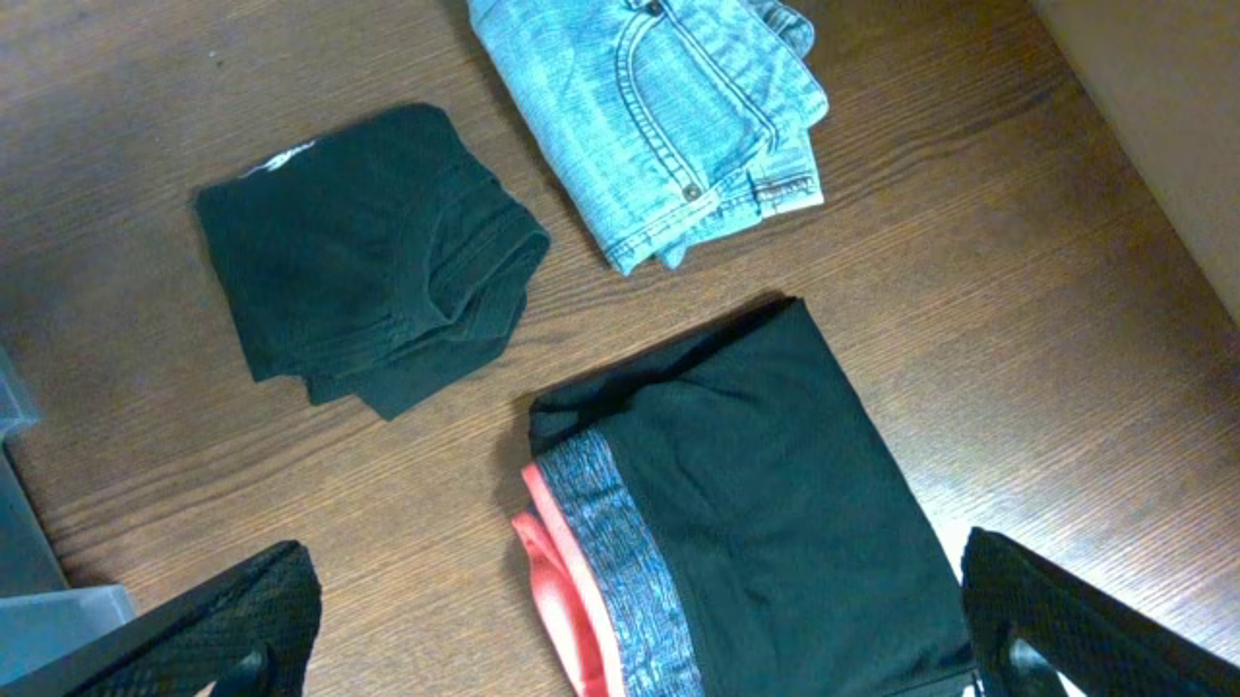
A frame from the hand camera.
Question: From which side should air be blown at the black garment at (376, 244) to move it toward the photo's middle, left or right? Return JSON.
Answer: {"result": "left"}

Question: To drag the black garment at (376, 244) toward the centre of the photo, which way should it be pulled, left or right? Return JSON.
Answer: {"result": "right"}

